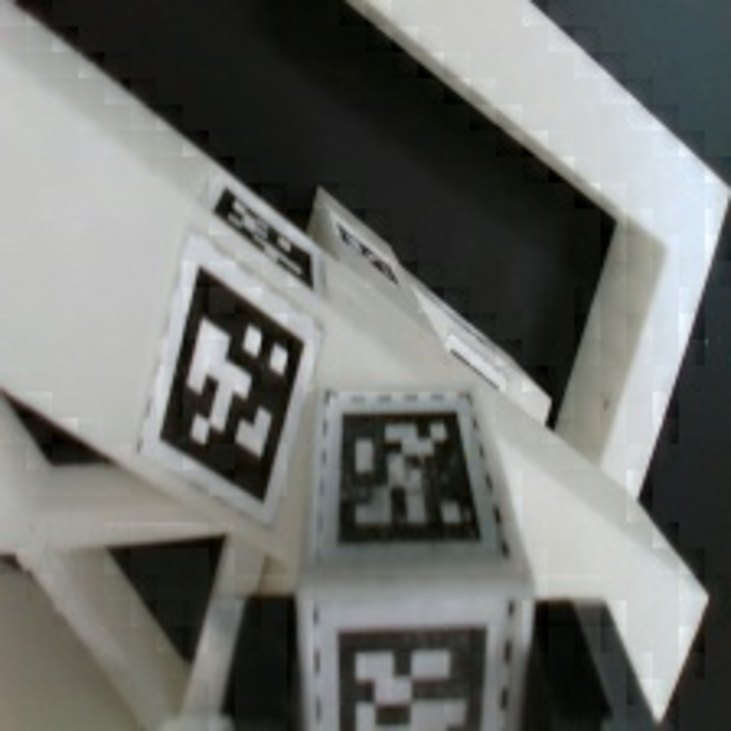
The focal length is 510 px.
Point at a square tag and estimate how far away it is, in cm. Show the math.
Position in the image: (233, 373)
Edge pixels: (162, 363), (302, 394)
Apparent span = √((302 - 162)² + (394 - 363)²) = 143 px
Physical span ≈ 2.9 cm
Distance = focal length · physical span / apparent span = 510 · 2.9 / 143 = 10.3 cm
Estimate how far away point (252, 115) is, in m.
0.175
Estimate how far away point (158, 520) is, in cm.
12.2
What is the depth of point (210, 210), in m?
0.105
